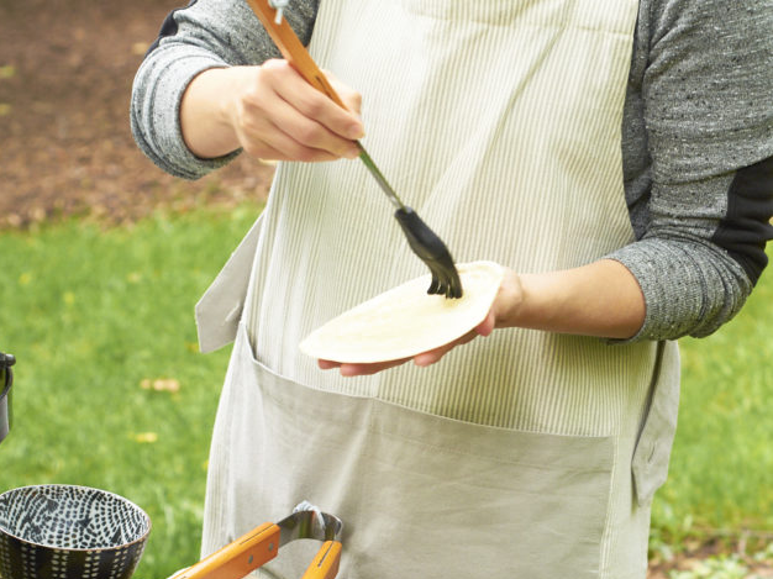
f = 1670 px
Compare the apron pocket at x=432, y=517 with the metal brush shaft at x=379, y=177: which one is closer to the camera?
metal brush shaft

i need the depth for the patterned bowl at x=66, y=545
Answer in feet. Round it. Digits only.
4

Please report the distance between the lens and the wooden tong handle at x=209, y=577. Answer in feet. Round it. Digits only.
4

